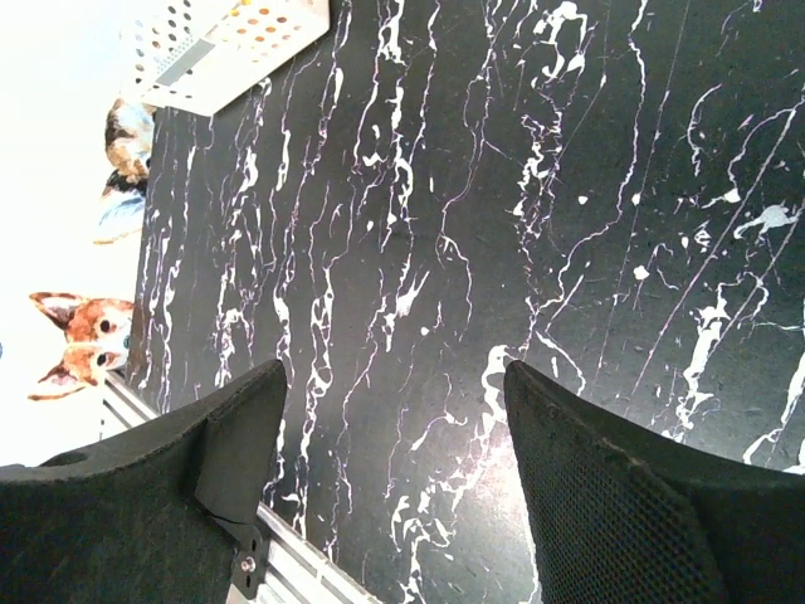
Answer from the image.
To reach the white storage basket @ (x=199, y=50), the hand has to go left.
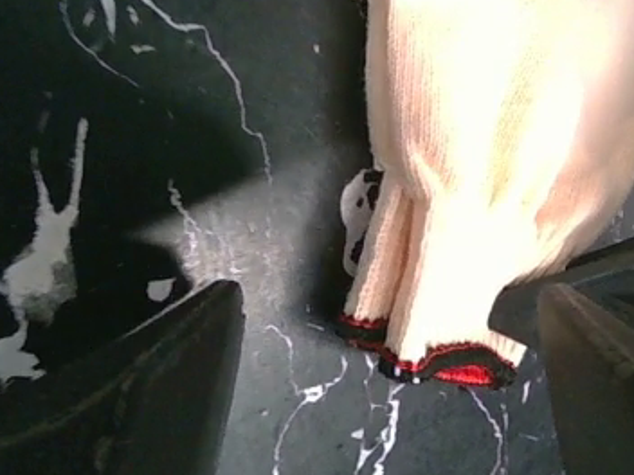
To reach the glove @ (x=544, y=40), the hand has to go right.
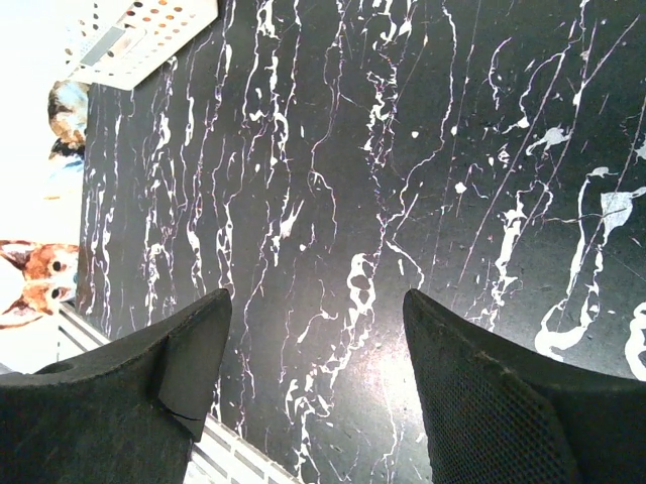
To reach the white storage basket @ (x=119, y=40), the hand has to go left.
